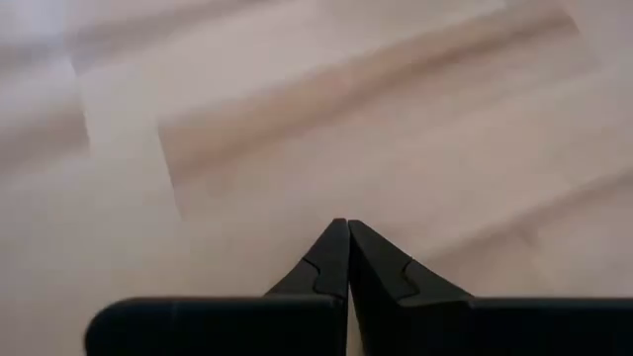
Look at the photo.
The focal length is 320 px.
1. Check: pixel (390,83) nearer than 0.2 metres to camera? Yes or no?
Yes
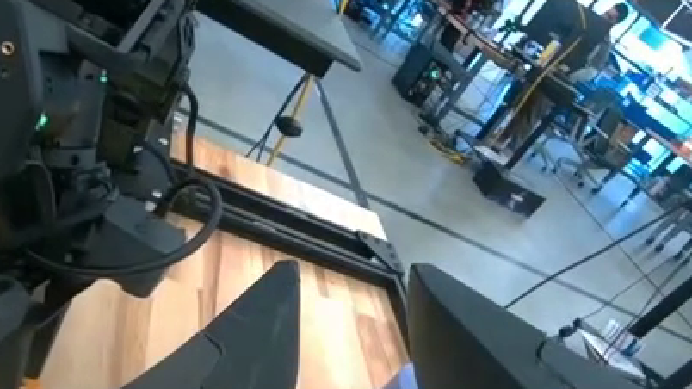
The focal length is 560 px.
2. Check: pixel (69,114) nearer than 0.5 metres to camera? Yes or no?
Yes
